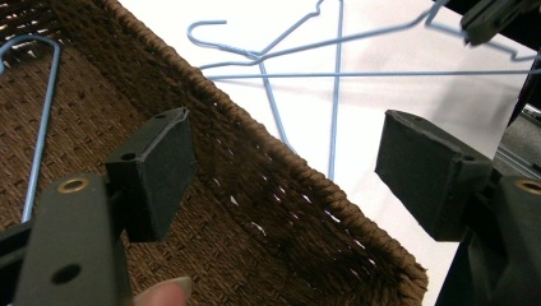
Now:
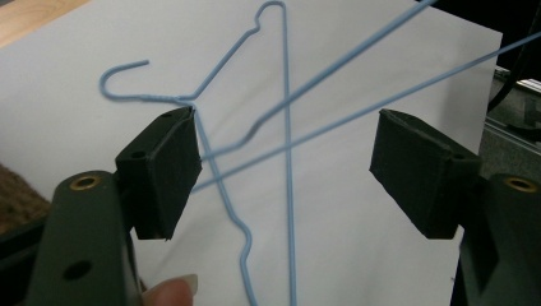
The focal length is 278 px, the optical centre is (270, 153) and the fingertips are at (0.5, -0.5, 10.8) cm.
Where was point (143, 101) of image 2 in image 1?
[221, 49]
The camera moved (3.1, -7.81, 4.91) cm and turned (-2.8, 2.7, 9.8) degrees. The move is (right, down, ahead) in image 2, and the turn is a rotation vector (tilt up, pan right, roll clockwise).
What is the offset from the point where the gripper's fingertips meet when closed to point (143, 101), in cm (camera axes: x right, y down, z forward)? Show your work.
In image 1: (221, 49)
Lens distortion: small
Corrected for the turn = (221, 49) rotated by (2.8, -2.7, -9.8) degrees = (188, 43)
Parallax in y = 43 − 101 = -58 px
Pixels from centre = 43 − 153 = -110 px
Depth = (focal length × move down − pixels from centre × move ahead) ÷ parallax = (278 × (-7.81) − (-110) × 4.91) ÷ (-58) = (-2171.18 − (-540.1)) ÷ (-58) = -1631.08 ÷ (-58) = 28.1 cm
Right of the camera ≈ -13.0 cm
Down from the camera ≈ -5.3 cm
From the fingertips = (right, down, depth) − fingertips = (-13.0, -5.3, 28.1) − (0.5, -0.5, 10.8) = (-13.5, -4.8, 17.3) cm
Between the fingers? no
